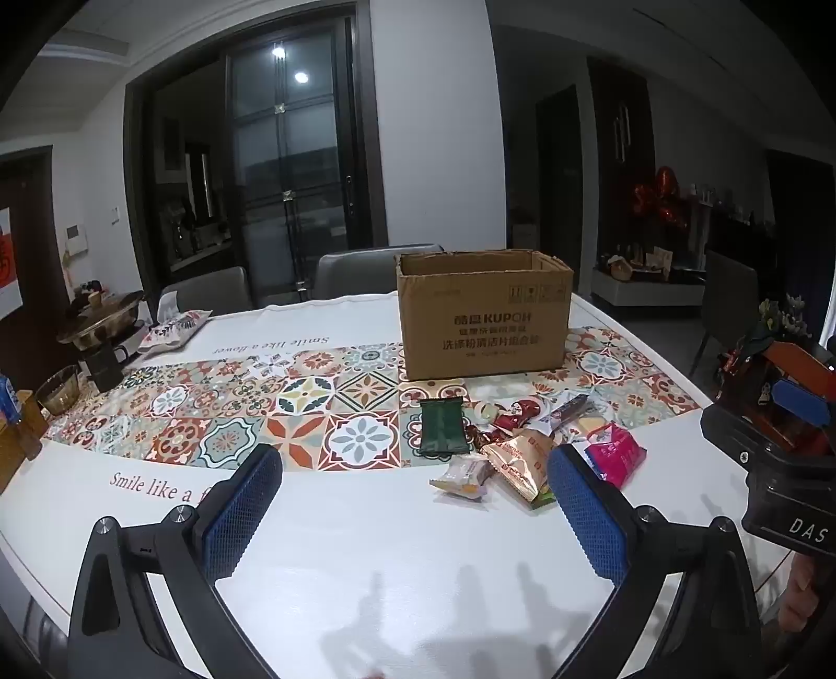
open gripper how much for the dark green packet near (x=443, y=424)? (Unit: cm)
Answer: Approximately 5 centimetres.
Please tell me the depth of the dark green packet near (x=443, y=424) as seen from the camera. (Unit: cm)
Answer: Depth: 35 centimetres.
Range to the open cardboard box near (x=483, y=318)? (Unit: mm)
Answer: Roughly 400 millimetres.
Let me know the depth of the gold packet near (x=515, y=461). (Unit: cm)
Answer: The depth is 26 centimetres.
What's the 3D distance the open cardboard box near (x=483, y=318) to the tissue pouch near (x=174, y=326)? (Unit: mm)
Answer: Close to 701 millimetres.
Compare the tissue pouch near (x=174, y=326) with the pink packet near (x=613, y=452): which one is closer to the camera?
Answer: The pink packet, by the look of it.
